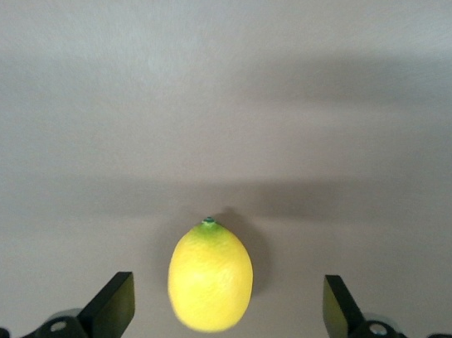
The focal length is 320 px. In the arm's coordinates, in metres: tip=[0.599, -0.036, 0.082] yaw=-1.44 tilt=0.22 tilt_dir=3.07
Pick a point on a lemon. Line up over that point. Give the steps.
Lemon: at (210, 277)
Where the gripper would land: (235, 251)
Gap right in the image ≈ -0.014 m
Gap up in the image ≈ -0.009 m
Image right, in the arm's axes = (cos(yaw), sin(yaw)) = (cos(-1.44), sin(-1.44)) = (0.130, -0.991)
Image up, in the arm's axes = (-sin(yaw), cos(yaw)) = (0.991, 0.130)
Move = gap right · image right + gap up · image up = -0.014 · (0.130, -0.991) + (-0.009) · (0.991, 0.130) = (-0.011, 0.013) m
Target = tip + move = (0.599, -0.036) + (-0.011, 0.013) = (0.588, -0.023) m
Distance to move = √((-0.011)² + 0.013²) = 0.017 m
Lined up before the move (within 0.02 m)? 0.017 < 0.02, so yes
